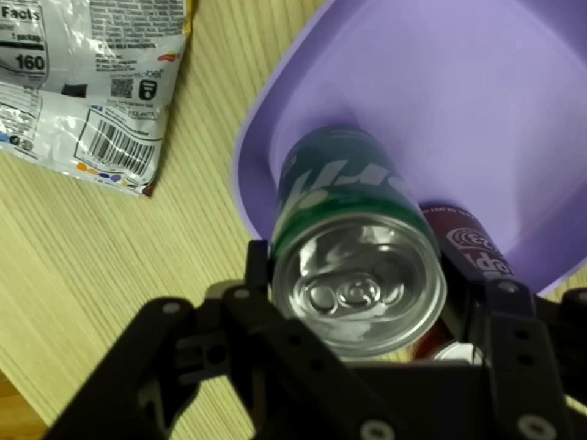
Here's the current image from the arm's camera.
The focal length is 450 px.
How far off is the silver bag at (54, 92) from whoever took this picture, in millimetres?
Looks like 198 mm.
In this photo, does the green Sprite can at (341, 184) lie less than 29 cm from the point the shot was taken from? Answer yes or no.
yes
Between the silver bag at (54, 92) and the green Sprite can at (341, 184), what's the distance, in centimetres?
approx 14 cm
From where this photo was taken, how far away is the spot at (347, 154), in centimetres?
Estimated at 18 cm.
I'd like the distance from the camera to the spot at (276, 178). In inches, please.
I'd say 10 in.
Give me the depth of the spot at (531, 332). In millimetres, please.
Close to 96 mm.
